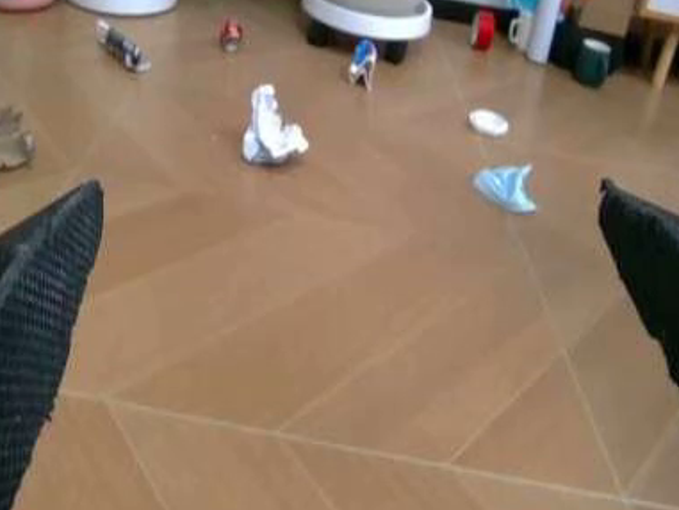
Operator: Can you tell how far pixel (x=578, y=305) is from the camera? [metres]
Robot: 0.97 m.
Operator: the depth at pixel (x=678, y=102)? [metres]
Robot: 1.83 m.
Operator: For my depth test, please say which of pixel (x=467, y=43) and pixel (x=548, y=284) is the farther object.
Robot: Pixel (x=467, y=43).
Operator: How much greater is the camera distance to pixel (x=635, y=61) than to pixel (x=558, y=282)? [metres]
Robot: 1.08 m.
